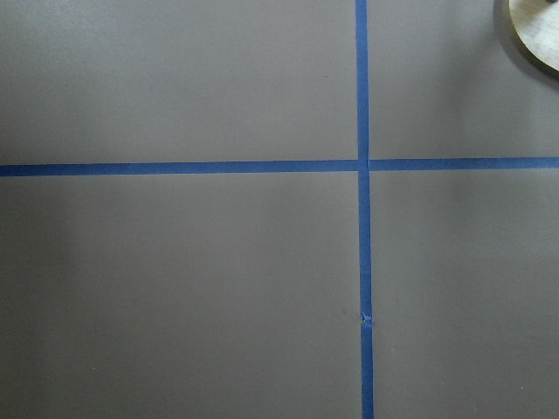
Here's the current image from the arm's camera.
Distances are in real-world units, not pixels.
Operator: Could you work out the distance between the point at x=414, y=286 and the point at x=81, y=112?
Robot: Approximately 328 mm.
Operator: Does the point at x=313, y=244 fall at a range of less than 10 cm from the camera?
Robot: No.
